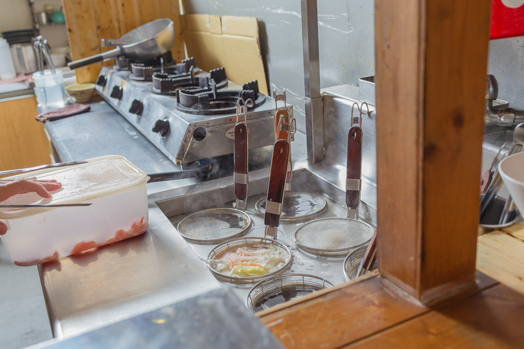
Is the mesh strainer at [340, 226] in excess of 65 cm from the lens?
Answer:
yes
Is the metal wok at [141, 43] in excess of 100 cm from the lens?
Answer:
yes
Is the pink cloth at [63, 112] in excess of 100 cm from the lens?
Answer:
yes
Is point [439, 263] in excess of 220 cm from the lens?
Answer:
no
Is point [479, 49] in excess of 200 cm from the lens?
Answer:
no
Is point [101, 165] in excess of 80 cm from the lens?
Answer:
yes
